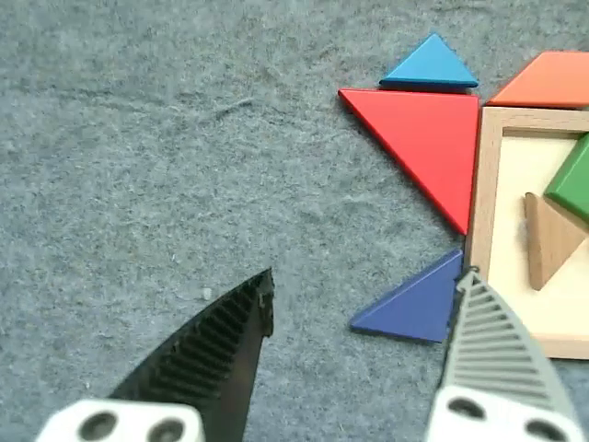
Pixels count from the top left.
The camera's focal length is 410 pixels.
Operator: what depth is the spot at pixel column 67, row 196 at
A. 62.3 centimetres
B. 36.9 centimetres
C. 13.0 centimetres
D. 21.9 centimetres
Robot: D. 21.9 centimetres
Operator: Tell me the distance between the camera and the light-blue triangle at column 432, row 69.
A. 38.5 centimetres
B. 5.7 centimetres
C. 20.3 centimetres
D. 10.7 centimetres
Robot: C. 20.3 centimetres
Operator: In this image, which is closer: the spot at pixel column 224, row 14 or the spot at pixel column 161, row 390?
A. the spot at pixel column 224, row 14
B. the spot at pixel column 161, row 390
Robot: B. the spot at pixel column 161, row 390
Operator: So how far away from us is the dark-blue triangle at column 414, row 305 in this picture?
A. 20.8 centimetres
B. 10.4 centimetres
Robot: A. 20.8 centimetres
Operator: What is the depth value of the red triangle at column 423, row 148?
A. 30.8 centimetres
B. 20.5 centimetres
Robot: B. 20.5 centimetres
